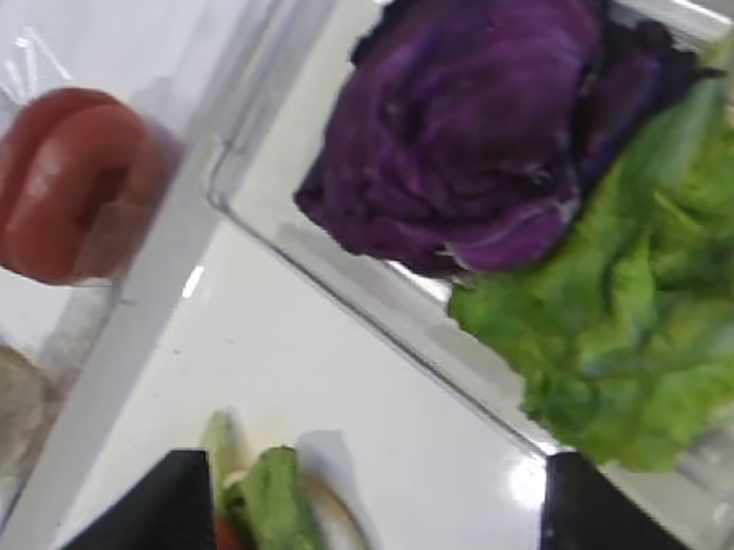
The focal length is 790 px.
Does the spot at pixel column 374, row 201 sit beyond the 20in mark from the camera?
No.
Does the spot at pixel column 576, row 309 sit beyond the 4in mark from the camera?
Yes.
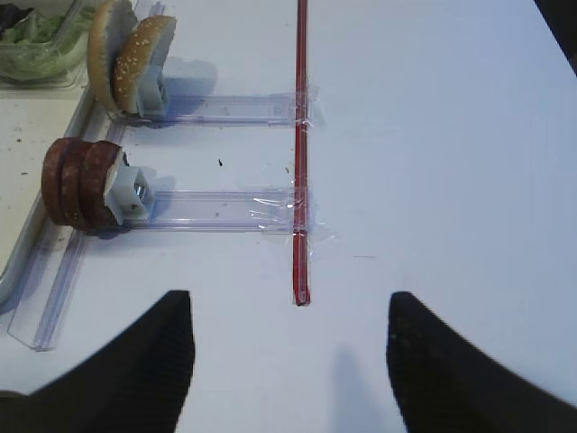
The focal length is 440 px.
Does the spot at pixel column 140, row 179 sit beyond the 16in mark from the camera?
No.
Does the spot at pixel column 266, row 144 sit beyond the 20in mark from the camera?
No.
